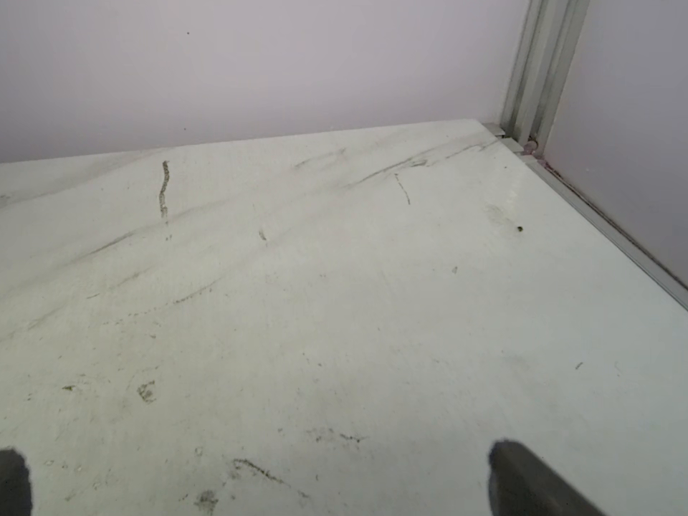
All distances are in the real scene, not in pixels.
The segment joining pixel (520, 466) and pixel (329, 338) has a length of 16.6 centimetres.
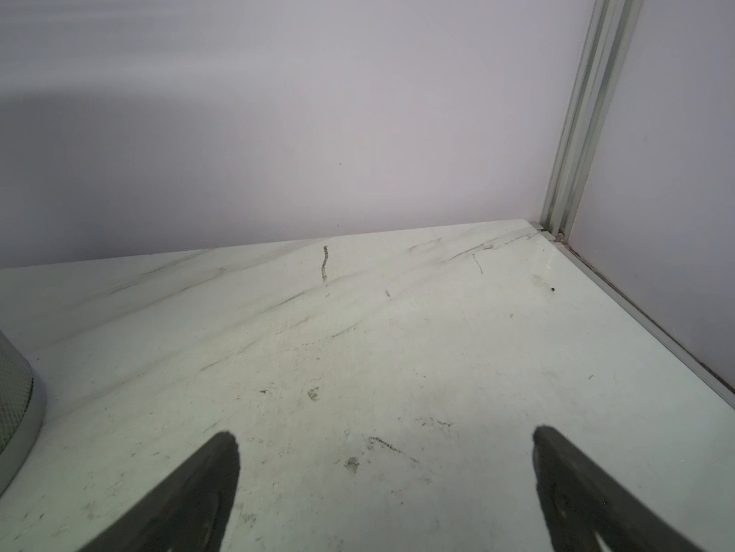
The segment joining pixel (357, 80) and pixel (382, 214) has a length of 15.3 centimetres.
